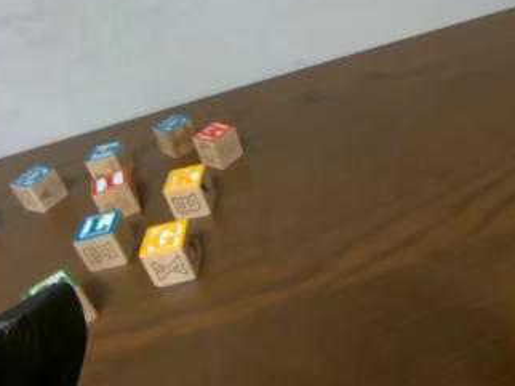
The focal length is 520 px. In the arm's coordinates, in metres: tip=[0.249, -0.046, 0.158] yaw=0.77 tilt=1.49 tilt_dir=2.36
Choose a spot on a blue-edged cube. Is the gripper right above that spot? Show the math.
Blue-edged cube: at (103, 241)
Where the gripper would land: below the image
Error right in the image ≈ -0.203 m
Error up in the image ≈ 0.225 m
Image right, in the arm's axes = (cos(yaw), sin(yaw)) = (cos(0.77), sin(0.77)) = (0.718, 0.696)
Image up, in the arm's axes = (-sin(yaw), cos(yaw)) = (-0.696, 0.718)
Move = error right × image right + error up × image up = -0.203 × (0.718, 0.696) + 0.225 × (-0.696, 0.718) = (-0.302, 0.020) m
Goal = tip + move = (0.249, -0.046) + (-0.302, 0.020) = (-0.053, -0.026) m
Distance to move = √((-0.302)² + 0.020²) = 0.303 m
Lined up (within 0.02 m)? 0.303 ≥ 0.02, so no
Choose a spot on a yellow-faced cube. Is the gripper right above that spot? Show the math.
Yellow-faced cube: at (170, 250)
Where the gripper would land: below the image
Error right in the image ≈ -0.142 m
Error up in the image ≈ 0.199 m
Image right, in the arm's axes = (cos(yaw), sin(yaw)) = (cos(0.77), sin(0.77)) = (0.718, 0.696)
Image up, in the arm's axes = (-sin(yaw), cos(yaw)) = (-0.696, 0.718)
Move = error right × image right + error up × image up = -0.142 × (0.718, 0.696) + 0.199 × (-0.696, 0.718) = (-0.240, 0.044) m
Goal = tip + move = (0.249, -0.046) + (-0.240, 0.044) = (0.009, -0.002) m
Distance to move = √((-0.240)² + 0.044²) = 0.244 m
Lined up (within 0.02 m)? 0.244 ≥ 0.02, so no
